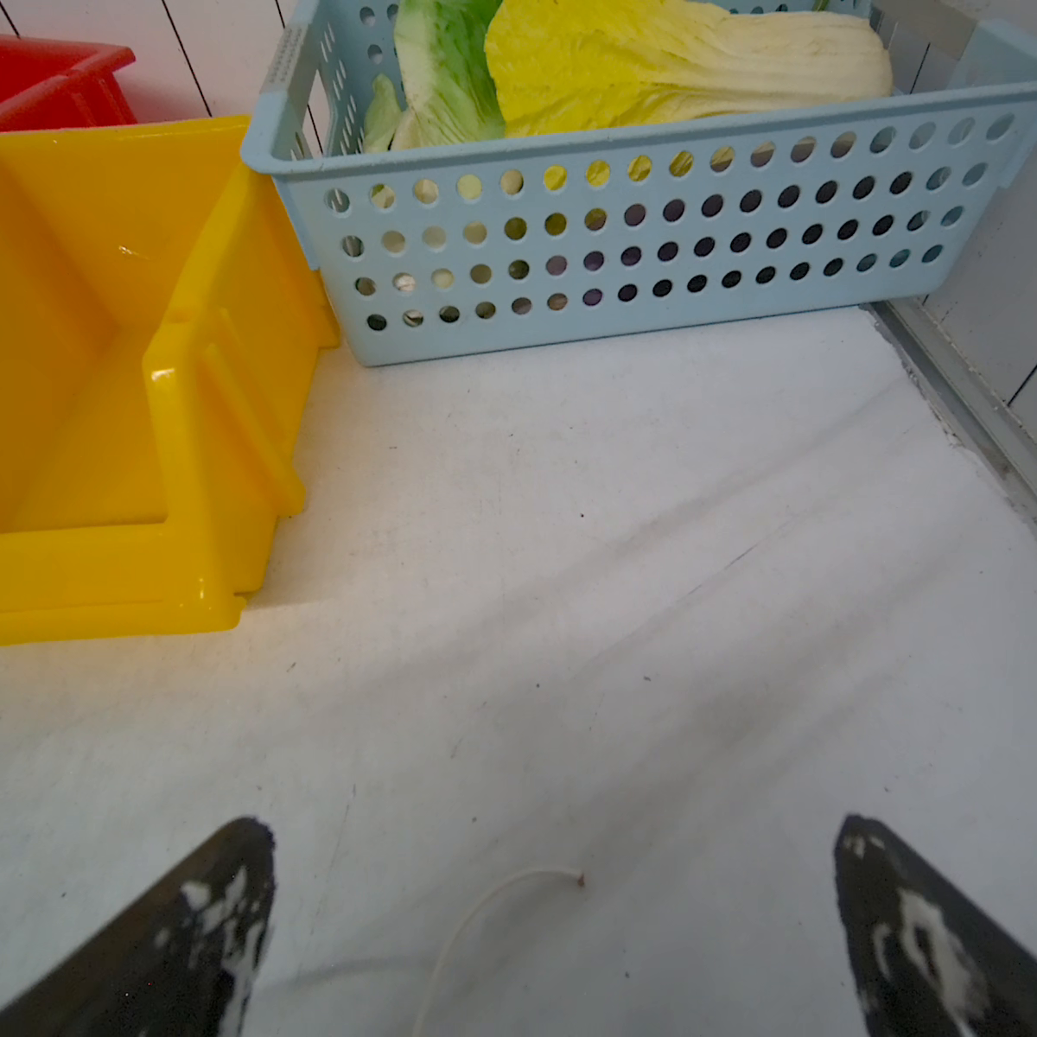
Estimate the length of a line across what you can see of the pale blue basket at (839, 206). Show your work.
True span: about 27.4 cm
Edges: (276, 182), (1008, 182)
Span in the image = 1008 - 276 = 732 px
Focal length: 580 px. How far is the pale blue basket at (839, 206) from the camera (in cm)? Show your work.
Depth = focal length * true span / span in the image = 580 * 27.4 / 732 = 21.7 cm
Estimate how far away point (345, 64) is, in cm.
31.8
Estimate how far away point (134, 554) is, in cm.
15.1
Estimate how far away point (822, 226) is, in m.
0.230
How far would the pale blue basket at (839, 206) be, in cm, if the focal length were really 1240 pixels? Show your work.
Depth = focal length * true span / span in the image = 1240 * 27.4 / 732 = 46.4 cm
